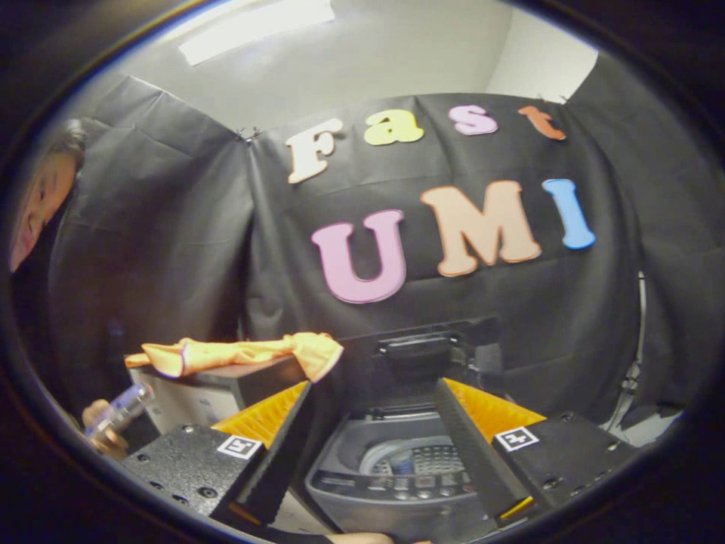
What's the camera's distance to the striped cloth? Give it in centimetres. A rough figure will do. not in this picture
Between pixel 311,351 and pixel 334,356, what's the distance? Give it in centimetres. A rough figure will do. 4 cm
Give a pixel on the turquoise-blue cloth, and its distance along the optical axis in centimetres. not in view
Find the orange cloth and give the pixel. 242,353
Seen from the camera, which is farther off, pixel 524,215 or pixel 467,397? pixel 524,215
